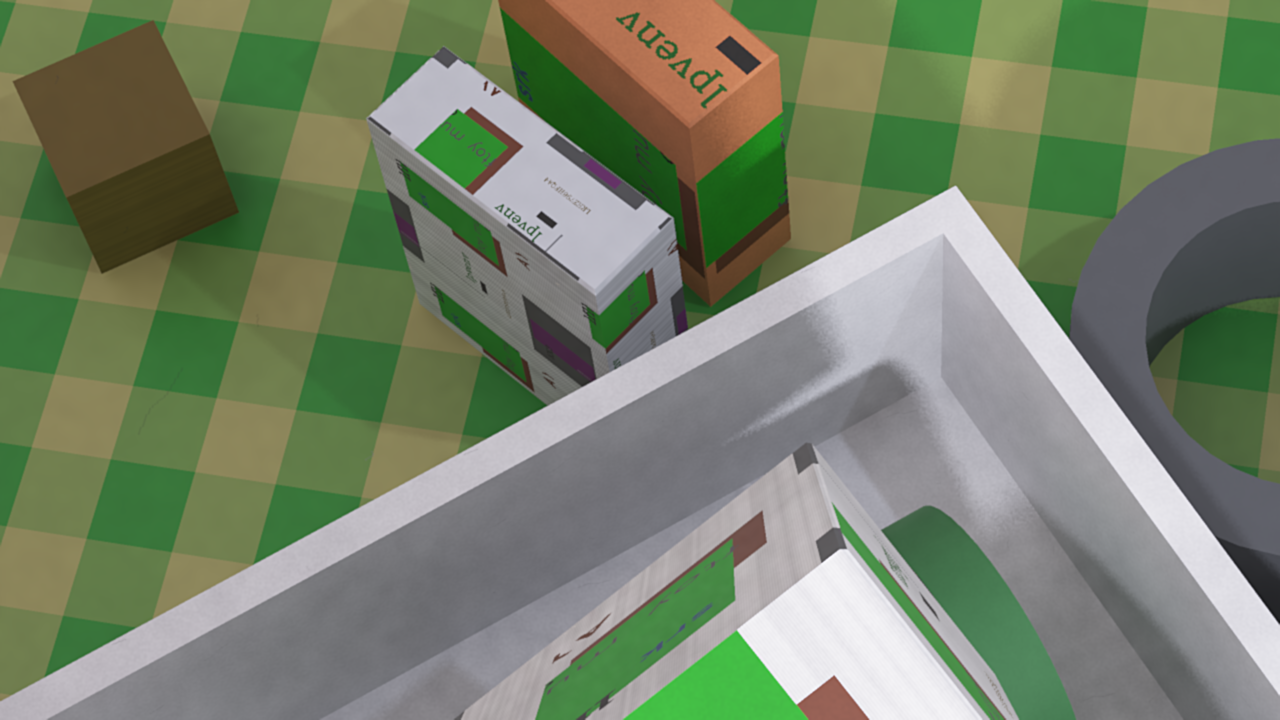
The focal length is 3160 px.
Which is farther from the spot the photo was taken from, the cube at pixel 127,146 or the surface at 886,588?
cube at pixel 127,146
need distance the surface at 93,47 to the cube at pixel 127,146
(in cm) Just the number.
3
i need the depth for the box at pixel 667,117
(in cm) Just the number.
74
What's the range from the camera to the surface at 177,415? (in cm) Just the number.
80
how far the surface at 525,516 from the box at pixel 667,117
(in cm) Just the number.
10
